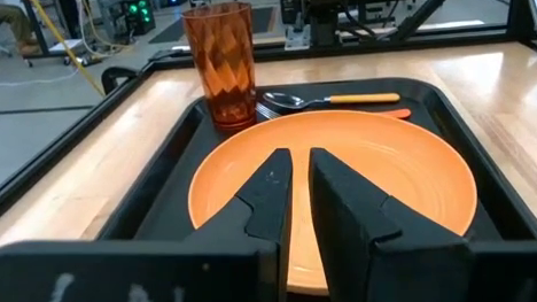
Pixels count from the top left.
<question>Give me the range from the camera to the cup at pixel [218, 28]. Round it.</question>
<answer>17 inches</answer>
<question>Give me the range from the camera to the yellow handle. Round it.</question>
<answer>21 inches</answer>
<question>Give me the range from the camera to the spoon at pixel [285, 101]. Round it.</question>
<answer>21 inches</answer>
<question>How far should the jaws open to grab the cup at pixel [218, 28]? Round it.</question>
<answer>3 inches</answer>
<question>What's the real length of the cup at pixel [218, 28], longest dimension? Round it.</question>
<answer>7 inches</answer>
